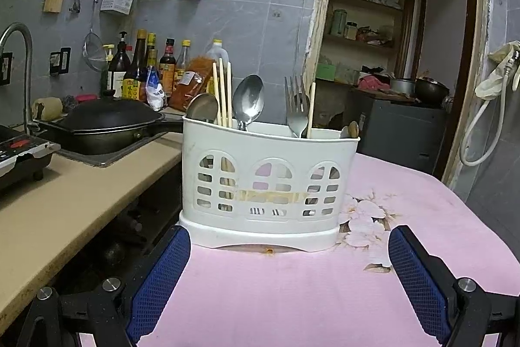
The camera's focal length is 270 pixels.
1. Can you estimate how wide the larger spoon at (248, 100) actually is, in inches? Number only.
1.4
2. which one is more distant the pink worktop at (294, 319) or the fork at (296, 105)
fork
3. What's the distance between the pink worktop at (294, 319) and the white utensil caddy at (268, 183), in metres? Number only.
0.126
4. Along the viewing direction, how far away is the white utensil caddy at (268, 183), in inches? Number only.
9.9
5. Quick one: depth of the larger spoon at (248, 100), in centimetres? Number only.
29.4
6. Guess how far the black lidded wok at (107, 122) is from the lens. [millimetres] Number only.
479
